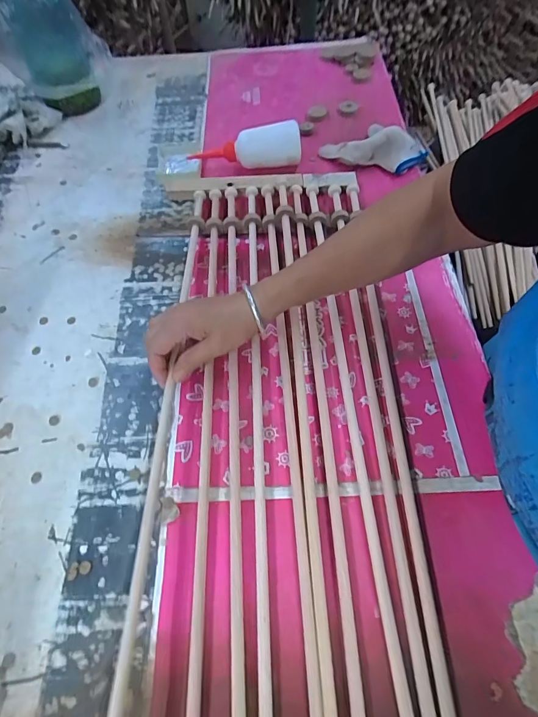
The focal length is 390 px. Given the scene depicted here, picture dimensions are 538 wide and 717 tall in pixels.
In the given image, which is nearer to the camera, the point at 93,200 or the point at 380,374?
the point at 380,374

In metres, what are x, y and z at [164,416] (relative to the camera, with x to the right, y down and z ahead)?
(-0.116, 0.064, 0.429)

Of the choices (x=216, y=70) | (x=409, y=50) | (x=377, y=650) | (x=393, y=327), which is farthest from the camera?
(x=409, y=50)

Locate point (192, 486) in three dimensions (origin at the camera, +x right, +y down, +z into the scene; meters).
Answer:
(-0.078, 0.130, 0.394)

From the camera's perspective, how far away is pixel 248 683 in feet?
1.03

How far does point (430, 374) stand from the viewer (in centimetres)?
44.2

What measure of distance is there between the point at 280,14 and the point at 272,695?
173.2cm

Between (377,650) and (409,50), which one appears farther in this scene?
(409,50)

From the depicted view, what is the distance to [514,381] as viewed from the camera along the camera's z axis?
0.26 meters

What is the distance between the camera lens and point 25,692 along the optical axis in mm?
317

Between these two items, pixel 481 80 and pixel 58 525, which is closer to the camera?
pixel 58 525

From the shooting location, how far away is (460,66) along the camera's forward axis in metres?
1.34

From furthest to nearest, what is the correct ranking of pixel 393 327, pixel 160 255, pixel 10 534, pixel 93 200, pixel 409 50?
1. pixel 409 50
2. pixel 93 200
3. pixel 160 255
4. pixel 393 327
5. pixel 10 534

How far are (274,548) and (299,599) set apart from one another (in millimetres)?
46

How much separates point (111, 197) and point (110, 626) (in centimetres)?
58.1

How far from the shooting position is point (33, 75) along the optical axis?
2.202 ft

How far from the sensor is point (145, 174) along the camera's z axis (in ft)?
2.09

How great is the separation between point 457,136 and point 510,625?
3.747 feet

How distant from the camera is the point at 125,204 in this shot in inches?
23.88

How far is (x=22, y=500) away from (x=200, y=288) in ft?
1.04

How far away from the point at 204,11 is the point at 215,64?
1.26 meters

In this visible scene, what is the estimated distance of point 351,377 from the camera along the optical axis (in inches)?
17.47

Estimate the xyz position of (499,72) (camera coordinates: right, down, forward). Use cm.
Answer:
(81.2, -100.7, 136.9)
